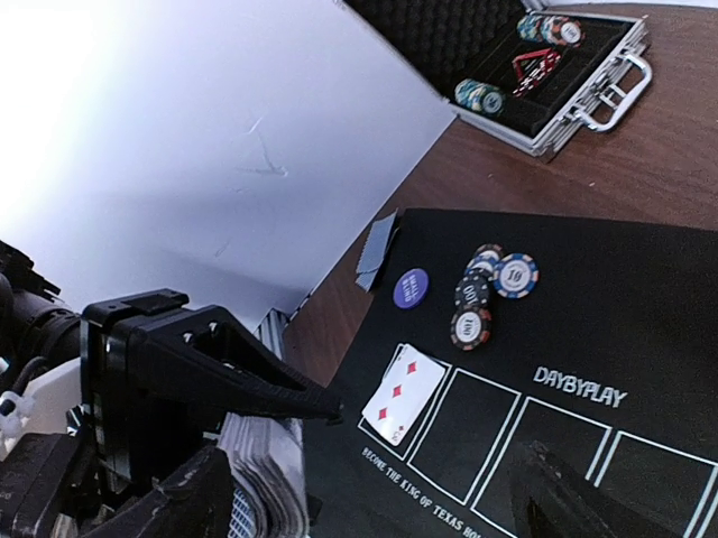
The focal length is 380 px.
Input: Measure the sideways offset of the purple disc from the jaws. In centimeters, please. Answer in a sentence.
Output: The TCP must translate sideways to align with the purple disc, by 4.9 centimeters to the right.
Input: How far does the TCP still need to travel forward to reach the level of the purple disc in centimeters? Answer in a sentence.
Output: The forward distance from the fingertips along the tool axis to the purple disc is 29.7 centimeters.
